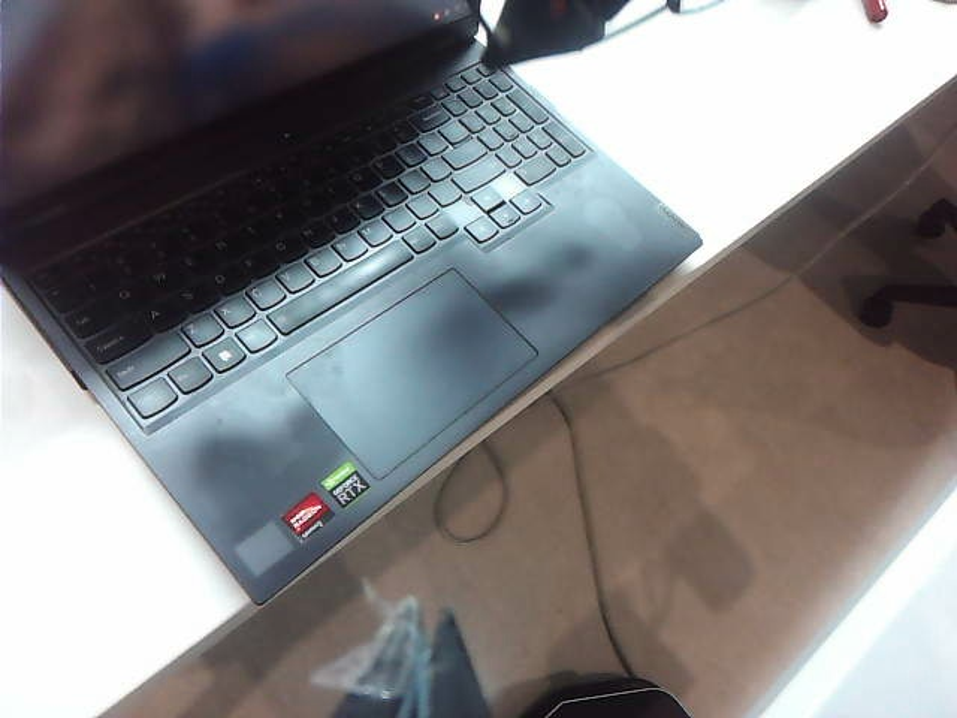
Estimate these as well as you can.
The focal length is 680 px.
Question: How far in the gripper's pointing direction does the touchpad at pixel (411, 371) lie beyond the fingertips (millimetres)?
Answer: approx. 256 millimetres

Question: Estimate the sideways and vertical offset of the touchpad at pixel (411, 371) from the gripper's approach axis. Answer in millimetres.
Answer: left by 37 millimetres / down by 105 millimetres

